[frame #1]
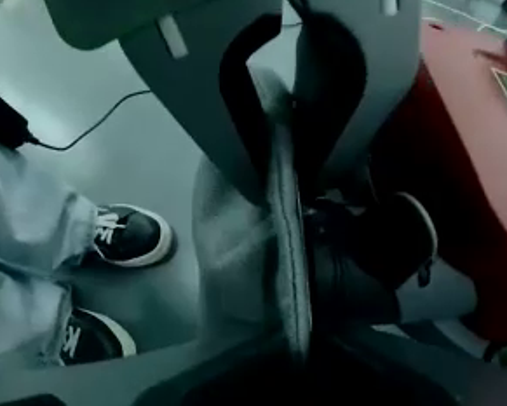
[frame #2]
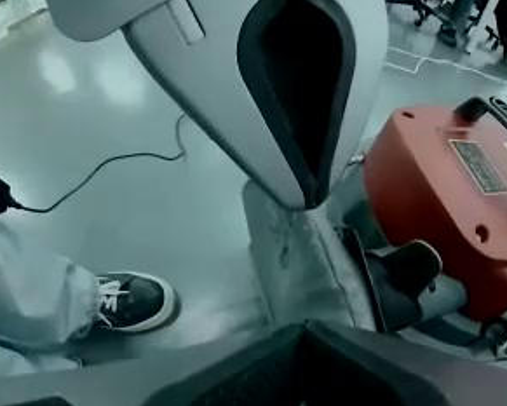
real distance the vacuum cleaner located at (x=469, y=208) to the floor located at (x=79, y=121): 40 in
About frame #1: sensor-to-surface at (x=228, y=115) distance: 4 in
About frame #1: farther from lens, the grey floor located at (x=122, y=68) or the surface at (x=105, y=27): The grey floor located at (x=122, y=68)
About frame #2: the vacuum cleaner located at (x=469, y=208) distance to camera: 5 in
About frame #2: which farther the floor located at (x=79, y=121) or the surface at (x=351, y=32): The floor located at (x=79, y=121)
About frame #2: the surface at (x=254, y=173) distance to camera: 4 in
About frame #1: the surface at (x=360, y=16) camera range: 3 in
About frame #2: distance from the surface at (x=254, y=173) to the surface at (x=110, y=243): 23 in
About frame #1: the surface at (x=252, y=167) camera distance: 5 in
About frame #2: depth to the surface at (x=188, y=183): 26 in
